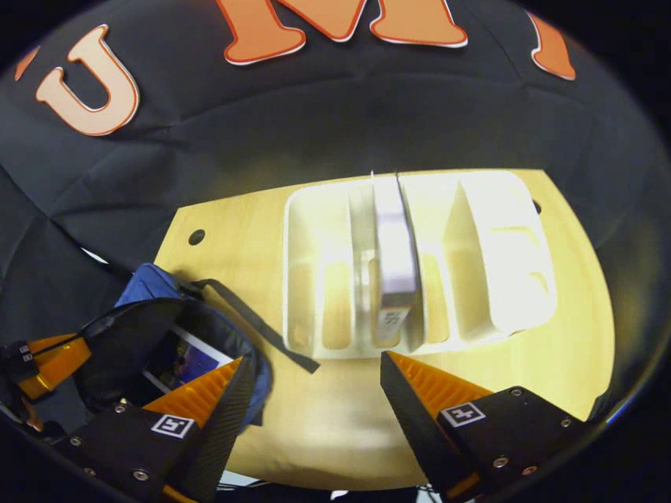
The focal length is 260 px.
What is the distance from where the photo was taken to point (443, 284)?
399mm

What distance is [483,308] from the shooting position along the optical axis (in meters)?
0.26

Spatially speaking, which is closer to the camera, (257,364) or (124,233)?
(257,364)

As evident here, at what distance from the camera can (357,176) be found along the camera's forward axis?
0.56 metres

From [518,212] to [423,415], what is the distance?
1.045ft

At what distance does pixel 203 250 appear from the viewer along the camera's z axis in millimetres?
567

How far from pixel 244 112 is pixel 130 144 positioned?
0.29m

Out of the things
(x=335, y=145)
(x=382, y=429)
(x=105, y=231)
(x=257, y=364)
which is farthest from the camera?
(x=105, y=231)

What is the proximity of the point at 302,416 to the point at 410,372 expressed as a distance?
31.9 cm

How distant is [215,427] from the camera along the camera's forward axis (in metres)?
0.07

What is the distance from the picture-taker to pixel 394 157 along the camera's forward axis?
1.599 ft

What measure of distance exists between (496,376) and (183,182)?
2.691 ft

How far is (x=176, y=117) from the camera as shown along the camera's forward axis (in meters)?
0.33

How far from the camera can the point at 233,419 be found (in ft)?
0.30

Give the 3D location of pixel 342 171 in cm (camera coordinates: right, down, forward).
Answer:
(1.9, -20.4, 54.2)

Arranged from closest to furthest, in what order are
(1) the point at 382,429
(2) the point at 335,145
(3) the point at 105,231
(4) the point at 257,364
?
(1) the point at 382,429, (4) the point at 257,364, (2) the point at 335,145, (3) the point at 105,231

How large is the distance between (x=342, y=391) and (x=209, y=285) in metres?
0.36

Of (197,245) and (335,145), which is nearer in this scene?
(335,145)

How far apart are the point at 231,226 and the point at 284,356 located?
388 millimetres

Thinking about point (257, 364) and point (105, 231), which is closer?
point (257, 364)

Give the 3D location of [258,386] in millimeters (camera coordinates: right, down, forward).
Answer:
(-117, 248, 339)

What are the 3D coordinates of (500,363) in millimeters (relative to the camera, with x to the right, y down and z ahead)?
(281, 205, 313)

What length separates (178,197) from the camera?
605 mm
